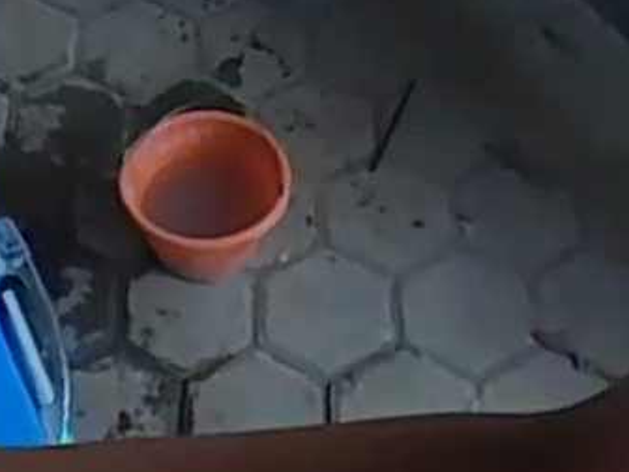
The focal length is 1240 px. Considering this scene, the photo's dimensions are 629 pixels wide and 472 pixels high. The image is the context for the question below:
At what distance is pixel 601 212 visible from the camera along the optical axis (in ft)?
5.849

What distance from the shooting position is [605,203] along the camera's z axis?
1790 mm

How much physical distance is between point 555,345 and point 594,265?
0.131m

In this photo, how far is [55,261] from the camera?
1779mm

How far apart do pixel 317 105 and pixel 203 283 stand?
12.93 inches

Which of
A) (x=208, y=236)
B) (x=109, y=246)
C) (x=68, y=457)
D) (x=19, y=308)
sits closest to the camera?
(x=68, y=457)

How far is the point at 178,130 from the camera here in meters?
1.734

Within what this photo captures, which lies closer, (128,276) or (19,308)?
(19,308)

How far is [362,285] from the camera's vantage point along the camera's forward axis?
176.0 cm

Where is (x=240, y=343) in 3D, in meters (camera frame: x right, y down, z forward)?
(-0.103, 0.148, 1.723)

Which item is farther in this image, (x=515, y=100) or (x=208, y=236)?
(x=515, y=100)

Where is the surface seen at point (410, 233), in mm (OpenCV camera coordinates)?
(137, -5, 1806)

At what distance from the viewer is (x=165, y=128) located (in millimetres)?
1737

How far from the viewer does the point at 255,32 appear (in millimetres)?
1959

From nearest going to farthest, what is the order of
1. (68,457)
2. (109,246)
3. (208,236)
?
(68,457) < (208,236) < (109,246)

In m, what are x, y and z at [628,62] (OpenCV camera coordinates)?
(0.458, -0.255, 1.860)

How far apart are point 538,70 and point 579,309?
37.6cm

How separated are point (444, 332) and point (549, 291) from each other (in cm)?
15.3

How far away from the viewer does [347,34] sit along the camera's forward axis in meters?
1.862

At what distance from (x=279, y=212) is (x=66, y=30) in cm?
57.6

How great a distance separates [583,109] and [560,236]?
0.206 m

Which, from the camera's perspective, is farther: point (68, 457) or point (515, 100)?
point (515, 100)

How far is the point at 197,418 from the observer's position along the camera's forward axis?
5.545 feet
